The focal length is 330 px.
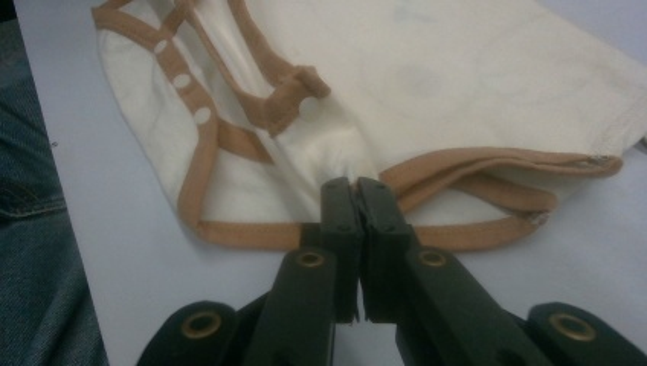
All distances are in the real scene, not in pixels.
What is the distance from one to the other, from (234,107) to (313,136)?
4.8cm

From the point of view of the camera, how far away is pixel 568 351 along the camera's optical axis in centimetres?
4.9

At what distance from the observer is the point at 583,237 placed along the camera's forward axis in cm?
12.9

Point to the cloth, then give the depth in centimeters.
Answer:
(344, 163), 12.3 centimeters

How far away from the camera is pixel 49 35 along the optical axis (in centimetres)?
19.5

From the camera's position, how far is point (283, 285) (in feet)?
0.20

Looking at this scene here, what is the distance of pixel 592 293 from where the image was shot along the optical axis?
4.69 inches

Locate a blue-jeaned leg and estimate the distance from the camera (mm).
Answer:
(38, 229), 197 mm

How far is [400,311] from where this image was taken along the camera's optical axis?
73mm

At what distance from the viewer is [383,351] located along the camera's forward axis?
0.11 m

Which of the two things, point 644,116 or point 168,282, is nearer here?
point 168,282

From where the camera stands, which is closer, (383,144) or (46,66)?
(383,144)

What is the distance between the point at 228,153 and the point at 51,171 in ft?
0.52

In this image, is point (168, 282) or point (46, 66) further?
point (46, 66)

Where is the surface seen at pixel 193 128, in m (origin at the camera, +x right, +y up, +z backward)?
(-0.062, 0.026, -0.158)

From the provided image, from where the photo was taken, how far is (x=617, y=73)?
0.17 meters

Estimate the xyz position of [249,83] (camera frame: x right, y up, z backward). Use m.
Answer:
(-0.035, 0.048, -0.158)

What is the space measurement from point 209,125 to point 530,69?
0.16 meters

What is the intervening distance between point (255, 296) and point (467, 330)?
89mm
